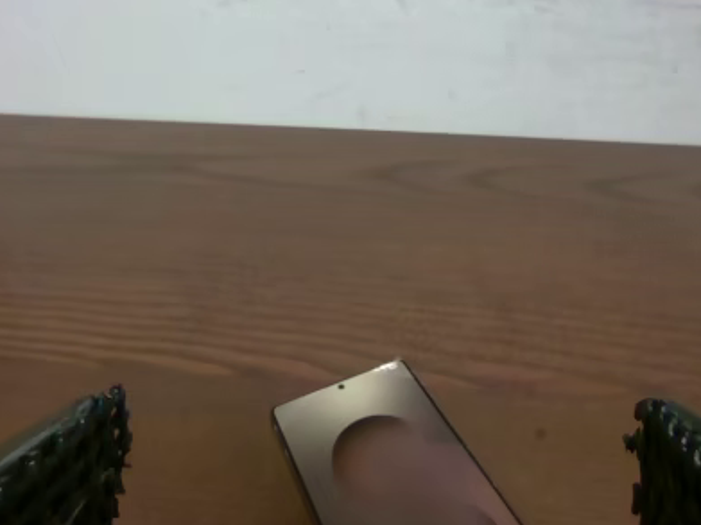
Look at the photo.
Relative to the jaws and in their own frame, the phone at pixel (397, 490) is 0.1 cm right, 14.4 cm down and 10.7 cm forward.
